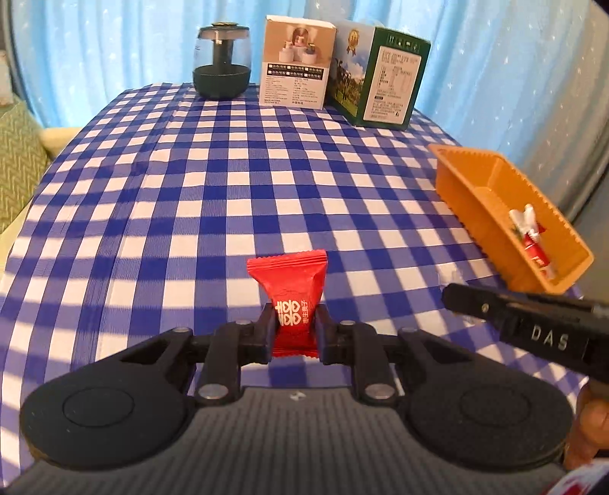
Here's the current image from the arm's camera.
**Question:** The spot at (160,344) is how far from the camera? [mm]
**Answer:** 82

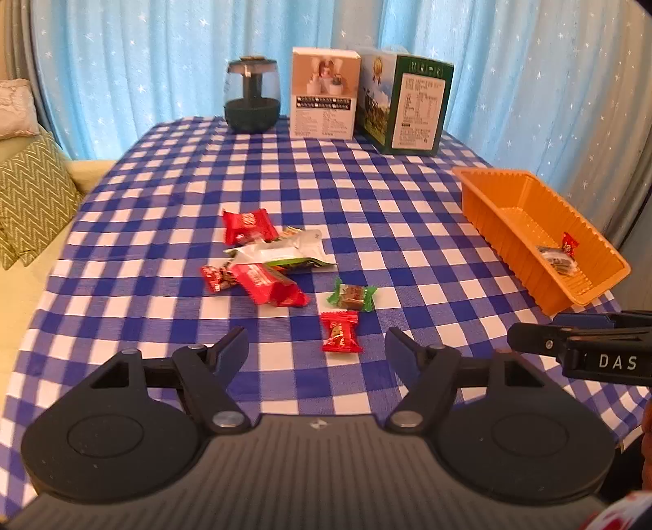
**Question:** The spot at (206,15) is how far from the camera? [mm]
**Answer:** 632

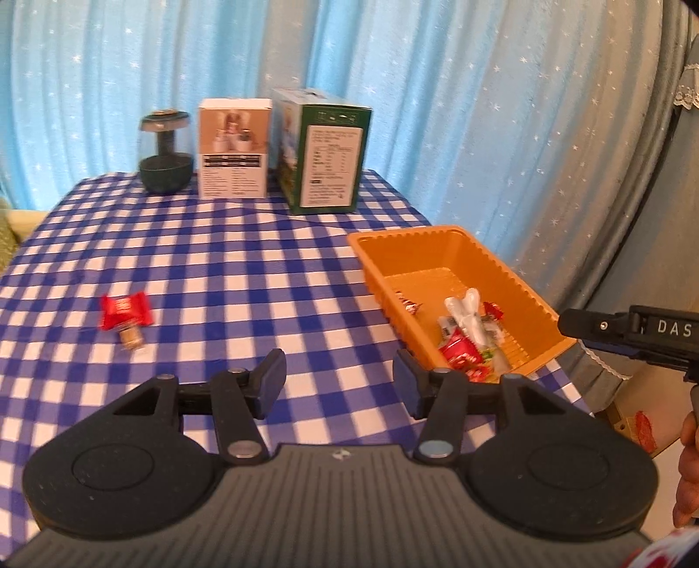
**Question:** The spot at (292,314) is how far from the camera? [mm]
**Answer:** 387

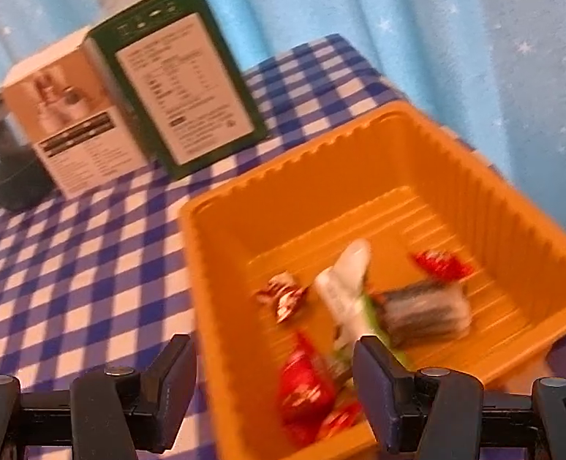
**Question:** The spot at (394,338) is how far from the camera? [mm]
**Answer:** 328

